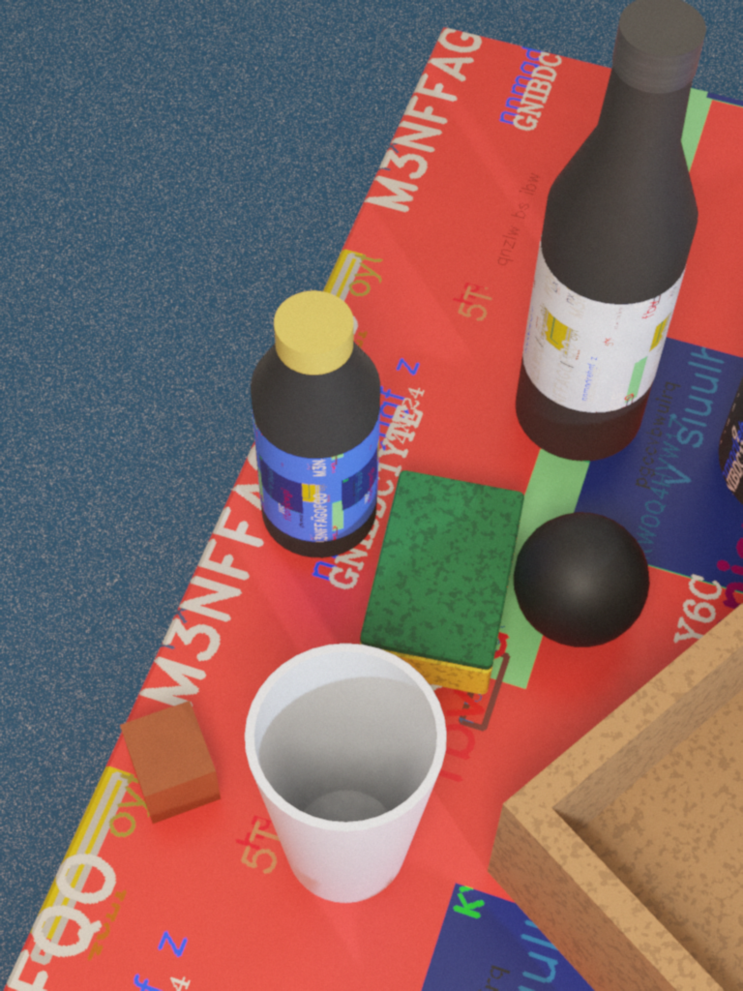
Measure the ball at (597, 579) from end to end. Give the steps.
Actual span ~ 5.5 cm
Opposite edges: (514, 579), (649, 579)
Apparent span = 649 - 514 = 135 px
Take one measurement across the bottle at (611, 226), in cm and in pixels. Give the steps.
Actual span ~ 5.8 cm
Opposite edges: (546, 208), (689, 248)
Apparent span = sqrt((689 - 546)**2 + (248 - 208)**2) = 148 px
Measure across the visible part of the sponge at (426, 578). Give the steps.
Actual span ~ 5.5 cm
Opposite edges: (376, 569), (506, 594)
Apparent span = sqrt((506 - 376)**2 + (594 - 569)**2) = 132 px
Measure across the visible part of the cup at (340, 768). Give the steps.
Actual span ~ 6.5 cm
Opposite edges: (246, 731), (425, 803)
Apparent span = sqrt((425 - 246)**2 + (803 - 731)**2) = 193 px
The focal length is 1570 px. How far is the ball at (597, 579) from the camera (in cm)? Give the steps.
Depth = focal length * actual span / apparent span = 1570 * 5.5 / 135 = 64.0 cm
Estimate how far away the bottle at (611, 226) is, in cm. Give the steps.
Depth = focal length * actual span / apparent span = 1570 * 5.8 / 148 = 61.5 cm
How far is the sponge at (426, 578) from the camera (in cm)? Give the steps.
Depth = focal length * actual span / apparent span = 1570 * 5.5 / 132 = 65.4 cm
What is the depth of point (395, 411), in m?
0.738
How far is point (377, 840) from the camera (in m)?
0.535
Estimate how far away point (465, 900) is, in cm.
61.7
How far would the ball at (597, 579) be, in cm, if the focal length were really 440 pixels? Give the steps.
Depth = focal length * actual span / apparent span = 440 * 5.5 / 135 = 17.9 cm
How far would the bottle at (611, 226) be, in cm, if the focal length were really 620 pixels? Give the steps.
Depth = focal length * actual span / apparent span = 620 * 5.8 / 148 = 24.3 cm
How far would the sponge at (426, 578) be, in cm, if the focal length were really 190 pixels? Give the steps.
Depth = focal length * actual span / apparent span = 190 * 5.5 / 132 = 7.9 cm
